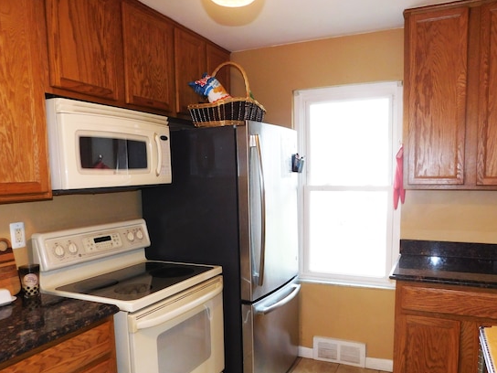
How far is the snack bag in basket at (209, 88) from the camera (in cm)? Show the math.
Opposite edges: (188, 83), (230, 96)
Physical size ≈ 26.9 cm
Size in the image = √((230 - 188)² + (96 - 83)²) = 44 px
Focal length ≈ 400 px
Distance from the camera = focal length × physical size / size in the image = 400 × 26.9 / 44 = 244.5 cm
